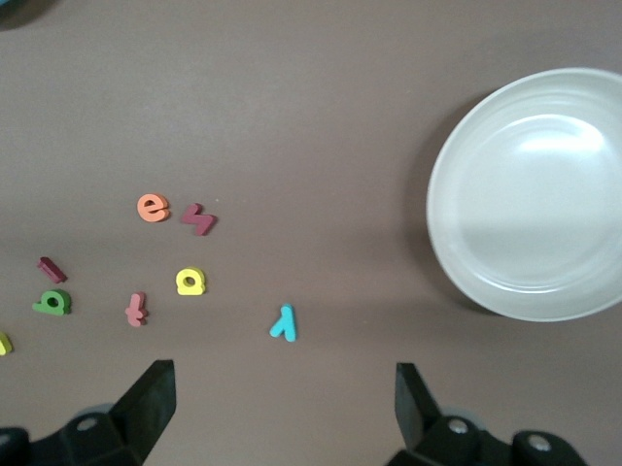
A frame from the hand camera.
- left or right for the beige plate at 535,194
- right
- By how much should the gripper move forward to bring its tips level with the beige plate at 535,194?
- 15.6 cm
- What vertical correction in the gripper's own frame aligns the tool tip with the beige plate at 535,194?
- 7.5 cm up
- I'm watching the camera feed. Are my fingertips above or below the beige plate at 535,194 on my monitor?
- below
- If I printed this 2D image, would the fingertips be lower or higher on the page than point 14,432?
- higher
